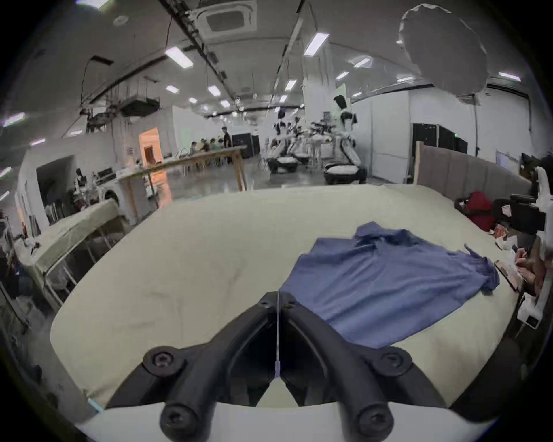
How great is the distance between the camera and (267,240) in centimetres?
51.3

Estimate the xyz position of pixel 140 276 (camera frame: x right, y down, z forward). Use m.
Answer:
(-0.432, 0.173, 0.381)

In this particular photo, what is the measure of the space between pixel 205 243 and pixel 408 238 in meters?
0.67

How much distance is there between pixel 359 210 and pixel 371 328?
524mm

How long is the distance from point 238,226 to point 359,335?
1.766 ft

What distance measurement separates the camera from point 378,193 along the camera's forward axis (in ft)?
2.71

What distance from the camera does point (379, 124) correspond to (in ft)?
7.88

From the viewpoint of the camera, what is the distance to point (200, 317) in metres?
0.27

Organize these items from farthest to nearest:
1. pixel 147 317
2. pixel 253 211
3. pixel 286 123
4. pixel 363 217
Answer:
pixel 286 123 > pixel 253 211 > pixel 363 217 > pixel 147 317

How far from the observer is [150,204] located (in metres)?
2.12

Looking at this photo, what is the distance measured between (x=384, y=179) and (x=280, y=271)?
10.875 ft

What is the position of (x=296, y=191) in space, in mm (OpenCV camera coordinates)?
(118, -182, 975)

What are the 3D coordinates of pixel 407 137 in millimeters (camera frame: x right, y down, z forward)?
(2143, -1380, 1868)

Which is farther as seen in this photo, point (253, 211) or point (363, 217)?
point (253, 211)

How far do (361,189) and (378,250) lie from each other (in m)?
0.65

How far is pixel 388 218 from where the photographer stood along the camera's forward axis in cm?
54.7

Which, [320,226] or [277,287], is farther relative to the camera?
[320,226]

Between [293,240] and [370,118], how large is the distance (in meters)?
3.57

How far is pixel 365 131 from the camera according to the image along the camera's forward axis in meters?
2.89

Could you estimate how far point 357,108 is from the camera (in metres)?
2.89

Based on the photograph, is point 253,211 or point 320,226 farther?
point 253,211

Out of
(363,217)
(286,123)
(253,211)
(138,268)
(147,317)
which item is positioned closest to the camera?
(147,317)
